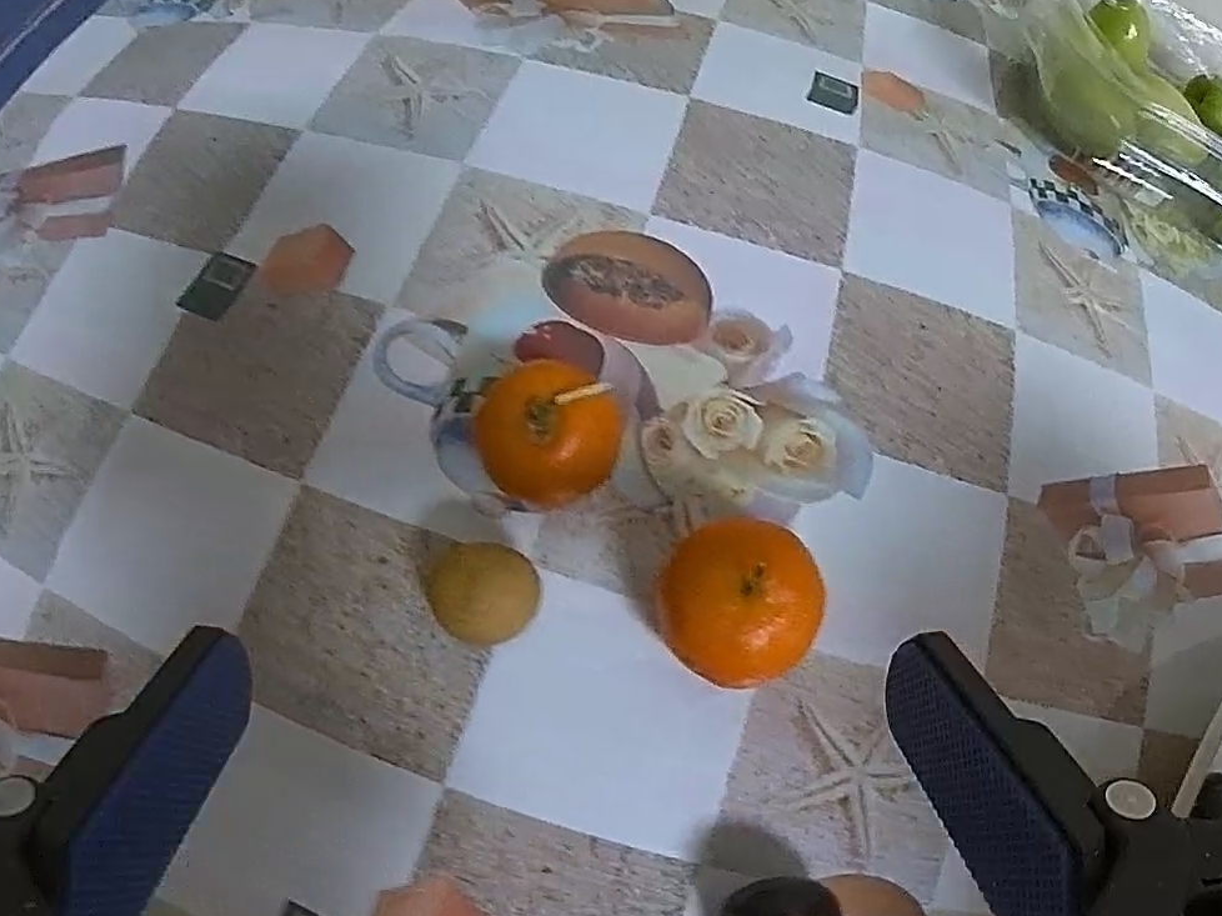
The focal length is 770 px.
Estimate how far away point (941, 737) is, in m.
0.090
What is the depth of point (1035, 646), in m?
0.185
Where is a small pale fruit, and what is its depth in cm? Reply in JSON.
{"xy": [482, 590], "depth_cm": 17.3}
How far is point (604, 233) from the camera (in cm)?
24.5
